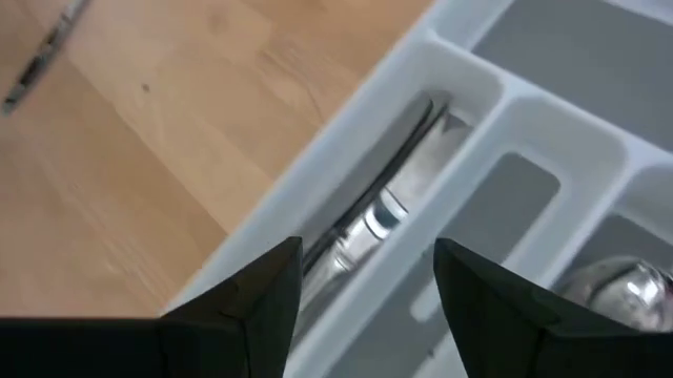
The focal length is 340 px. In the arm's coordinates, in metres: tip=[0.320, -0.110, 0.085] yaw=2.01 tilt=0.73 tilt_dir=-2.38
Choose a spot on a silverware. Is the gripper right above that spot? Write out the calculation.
Silverware: pixel (53, 42)
Where the gripper would land: (394, 270)
Gap right in the picture ~ -0.323 m
Gap up in the picture ~ 0.225 m
Picture right, in the arm's axes = (cos(yaw), sin(yaw)) = (cos(2.01), sin(2.01)) = (-0.425, 0.905)
Picture up, in the arm's axes = (-sin(yaw), cos(yaw)) = (-0.905, -0.425)
Move = gap right * picture right + gap up * picture up = -0.323 * (-0.425, 0.905) + 0.225 * (-0.905, -0.425) = (-0.066, -0.388) m
Goal = tip + move = (0.320, -0.110) + (-0.066, -0.388) = (0.254, -0.498) m
Length of the move = sqrt((-0.066)**2 + (-0.388)**2) = 0.394 m
Lined up (within 0.02 m)? 0.394 >= 0.02, so no
